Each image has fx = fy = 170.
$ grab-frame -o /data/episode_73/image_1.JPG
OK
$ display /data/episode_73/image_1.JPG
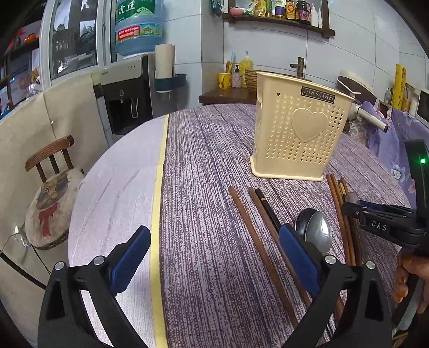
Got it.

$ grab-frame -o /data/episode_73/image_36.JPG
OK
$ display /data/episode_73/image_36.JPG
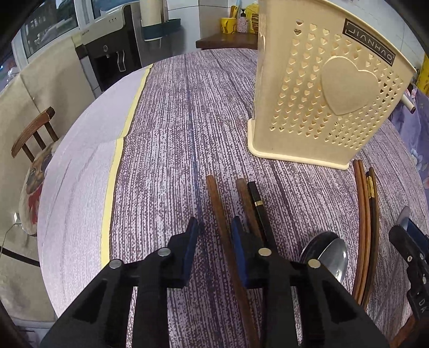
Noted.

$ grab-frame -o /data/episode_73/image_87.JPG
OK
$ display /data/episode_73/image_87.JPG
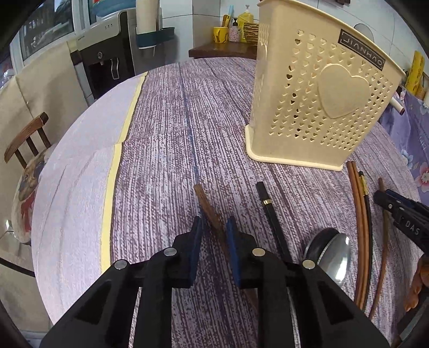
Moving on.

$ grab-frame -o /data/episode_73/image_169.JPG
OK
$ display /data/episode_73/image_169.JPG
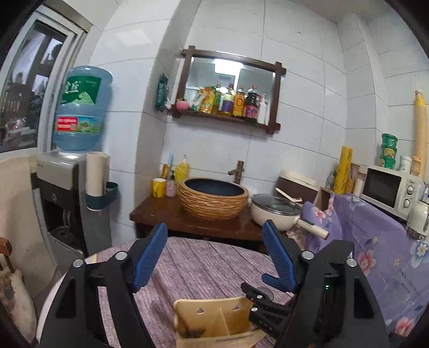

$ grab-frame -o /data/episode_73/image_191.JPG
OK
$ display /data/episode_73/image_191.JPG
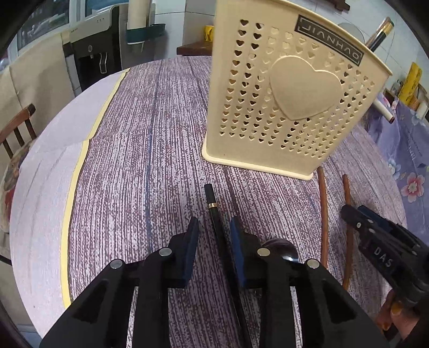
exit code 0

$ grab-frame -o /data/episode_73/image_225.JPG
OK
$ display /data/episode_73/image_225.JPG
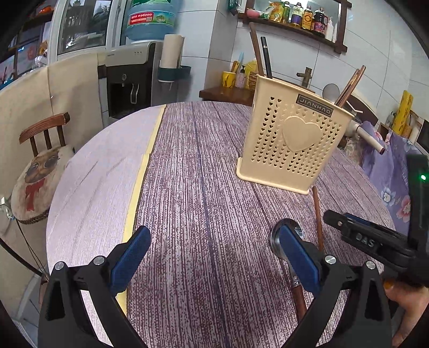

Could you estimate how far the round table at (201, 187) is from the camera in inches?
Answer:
9.0 inches or so.
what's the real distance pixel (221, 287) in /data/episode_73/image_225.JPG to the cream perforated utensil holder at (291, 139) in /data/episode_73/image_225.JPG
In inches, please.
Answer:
Around 7.6 inches.
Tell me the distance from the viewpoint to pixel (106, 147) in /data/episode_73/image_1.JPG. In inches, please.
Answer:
Approximately 31.7 inches.
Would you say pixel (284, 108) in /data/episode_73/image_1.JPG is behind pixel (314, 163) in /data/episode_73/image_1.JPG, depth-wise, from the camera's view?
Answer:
no
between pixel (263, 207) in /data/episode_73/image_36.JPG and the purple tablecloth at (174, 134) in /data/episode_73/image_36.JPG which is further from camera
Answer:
Probably the purple tablecloth at (174, 134) in /data/episode_73/image_36.JPG.
